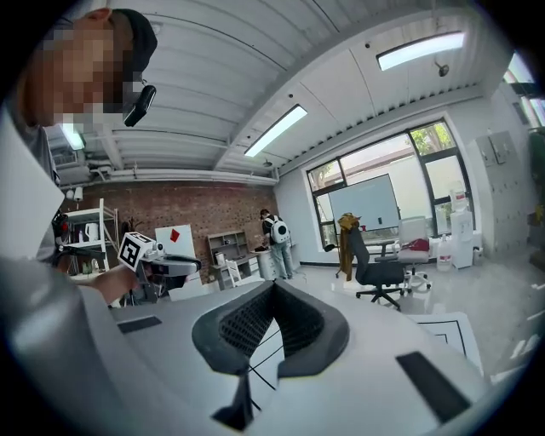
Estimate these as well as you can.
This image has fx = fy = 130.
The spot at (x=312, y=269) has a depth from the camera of two hundred ninety-eight centimetres.
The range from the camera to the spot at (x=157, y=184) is one hundred ninety-seven centimetres.
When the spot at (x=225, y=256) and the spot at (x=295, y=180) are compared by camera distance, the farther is the spot at (x=295, y=180).
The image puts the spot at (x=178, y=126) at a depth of one hundred thirty-seven centimetres.
